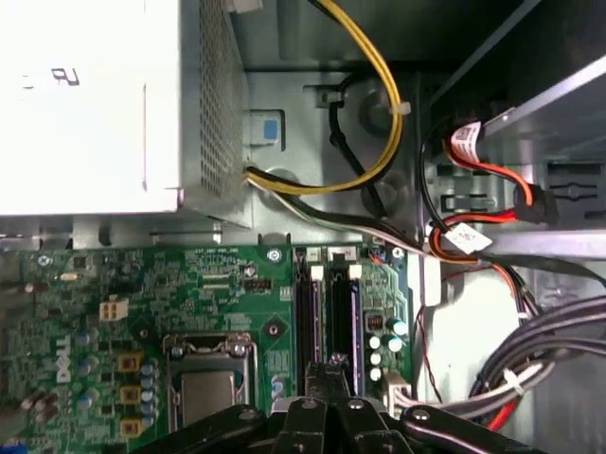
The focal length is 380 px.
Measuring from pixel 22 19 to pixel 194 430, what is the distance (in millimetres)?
100

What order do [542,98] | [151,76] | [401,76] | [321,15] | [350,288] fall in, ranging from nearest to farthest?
[151,76] < [542,98] < [321,15] < [350,288] < [401,76]

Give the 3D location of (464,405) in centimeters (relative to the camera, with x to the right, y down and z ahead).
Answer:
(7.6, 8.1, 17.4)

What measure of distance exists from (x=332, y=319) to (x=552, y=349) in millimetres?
106

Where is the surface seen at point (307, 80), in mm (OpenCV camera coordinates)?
(3, -95, 235)

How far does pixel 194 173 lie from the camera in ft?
0.297

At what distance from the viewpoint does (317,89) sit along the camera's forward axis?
23.5 centimetres

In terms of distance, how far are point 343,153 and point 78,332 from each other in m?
0.187

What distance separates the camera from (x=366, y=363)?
0.213 metres

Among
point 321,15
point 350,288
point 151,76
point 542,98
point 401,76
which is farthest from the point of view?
point 401,76

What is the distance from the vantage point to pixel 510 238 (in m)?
0.138

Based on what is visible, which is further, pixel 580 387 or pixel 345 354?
pixel 580 387

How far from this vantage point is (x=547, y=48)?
0.411 ft

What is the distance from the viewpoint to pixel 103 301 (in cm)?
21.6

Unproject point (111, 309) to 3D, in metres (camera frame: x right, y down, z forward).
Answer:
(-0.105, 0.043, 0.205)

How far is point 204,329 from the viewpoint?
0.218 metres

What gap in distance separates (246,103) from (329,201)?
7.5 cm

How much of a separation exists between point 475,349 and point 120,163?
0.237m

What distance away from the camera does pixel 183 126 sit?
0.081m

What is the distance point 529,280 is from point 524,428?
0.389 feet

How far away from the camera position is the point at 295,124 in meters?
0.234

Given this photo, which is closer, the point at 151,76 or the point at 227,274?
the point at 151,76

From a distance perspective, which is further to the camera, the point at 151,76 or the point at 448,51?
the point at 448,51
